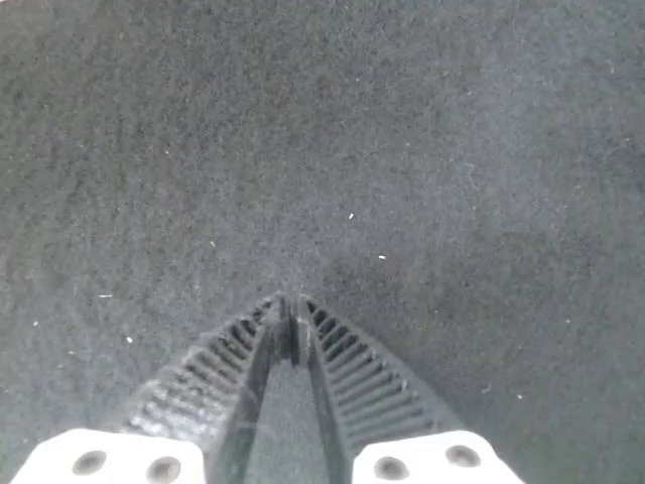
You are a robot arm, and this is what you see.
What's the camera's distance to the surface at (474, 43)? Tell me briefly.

The depth is 15.7 centimeters.

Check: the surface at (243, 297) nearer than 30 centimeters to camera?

Yes.

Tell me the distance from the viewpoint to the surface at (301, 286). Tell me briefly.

About 14.9 centimeters.

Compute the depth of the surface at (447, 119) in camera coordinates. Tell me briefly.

About 15.5 centimeters.

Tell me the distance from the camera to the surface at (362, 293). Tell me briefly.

It's about 15.0 centimeters away.

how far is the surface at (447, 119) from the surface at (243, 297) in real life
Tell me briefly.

Estimated: 9.1 centimeters.

